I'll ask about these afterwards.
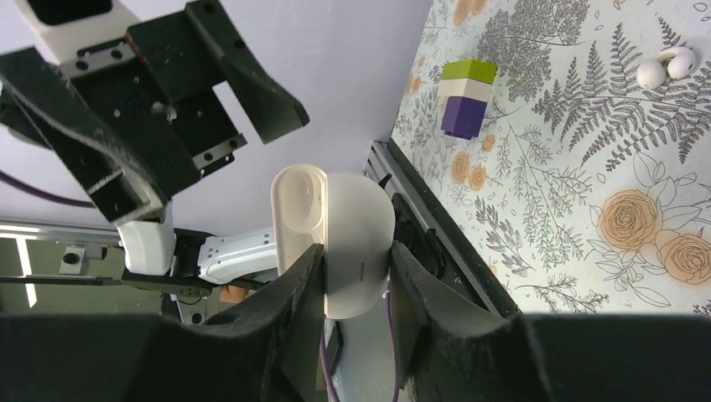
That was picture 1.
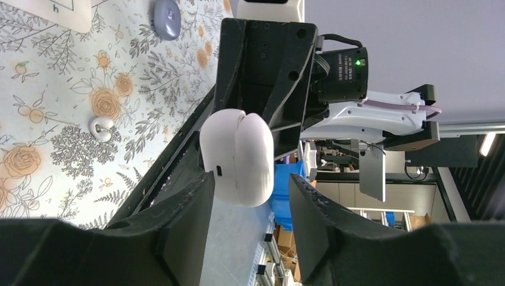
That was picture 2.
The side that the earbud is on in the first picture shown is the right.
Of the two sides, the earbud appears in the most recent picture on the left.
